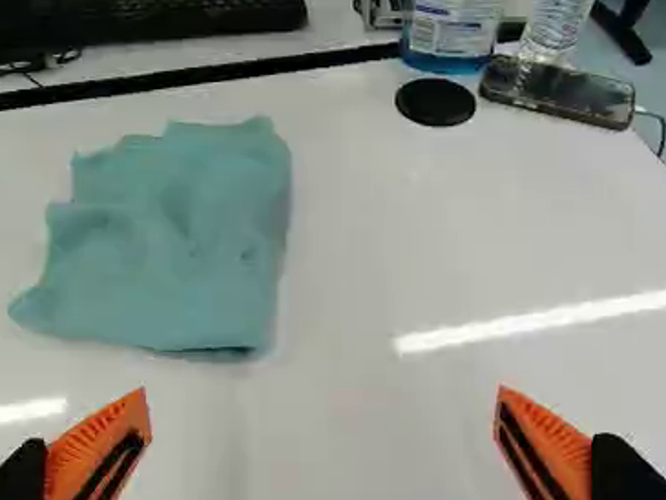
Between the green towel at x=161, y=241 and the surface at x=435, y=20, the one that lies farther from the camera is the surface at x=435, y=20.
The estimated depth of the surface at x=79, y=495 from the camera is 4.7 inches.
As for the surface at x=194, y=61 and the surface at x=70, y=141, the farther away is the surface at x=194, y=61.
The depth of the surface at x=75, y=4 is 22.9 inches.
From the look of it, the surface at x=541, y=312 is 13.7 inches from the camera.
The surface at x=541, y=312 and the green towel at x=161, y=241 sit about 12.2 inches from each other.
